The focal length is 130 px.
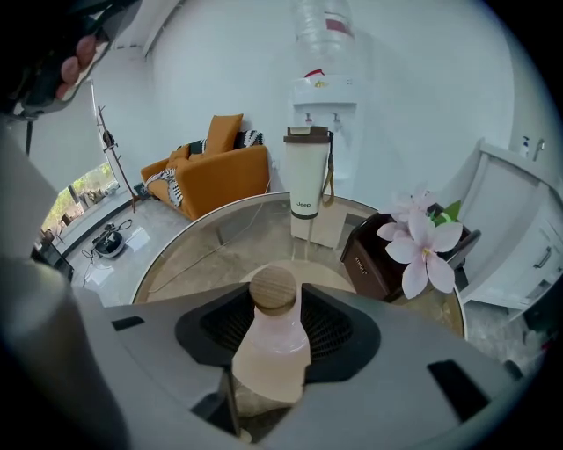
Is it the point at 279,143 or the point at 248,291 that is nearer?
the point at 248,291

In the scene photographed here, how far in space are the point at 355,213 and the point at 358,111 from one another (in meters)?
0.37

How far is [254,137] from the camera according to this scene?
883 mm

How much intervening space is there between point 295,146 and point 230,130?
0.94 metres

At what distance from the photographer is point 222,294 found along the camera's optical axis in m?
0.07

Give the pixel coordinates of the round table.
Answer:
(202,255)

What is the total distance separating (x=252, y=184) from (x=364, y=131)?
0.79 meters

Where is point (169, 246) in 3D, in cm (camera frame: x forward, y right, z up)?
(25.1, -25.8, -5.7)

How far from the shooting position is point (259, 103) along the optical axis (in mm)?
746

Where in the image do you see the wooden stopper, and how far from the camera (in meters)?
[274, 289], 0.085 meters

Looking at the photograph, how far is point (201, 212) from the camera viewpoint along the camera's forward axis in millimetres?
668

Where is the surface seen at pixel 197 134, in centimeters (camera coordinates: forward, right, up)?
(119.2, -94.7, 99.5)

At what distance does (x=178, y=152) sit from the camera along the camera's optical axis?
129.5cm

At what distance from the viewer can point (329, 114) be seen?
0.40m

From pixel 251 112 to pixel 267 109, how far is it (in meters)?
0.15

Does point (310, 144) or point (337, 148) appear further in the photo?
point (337, 148)

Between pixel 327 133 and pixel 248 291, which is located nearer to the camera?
pixel 248 291

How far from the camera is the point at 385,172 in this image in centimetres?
62.8

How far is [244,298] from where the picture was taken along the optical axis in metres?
0.08
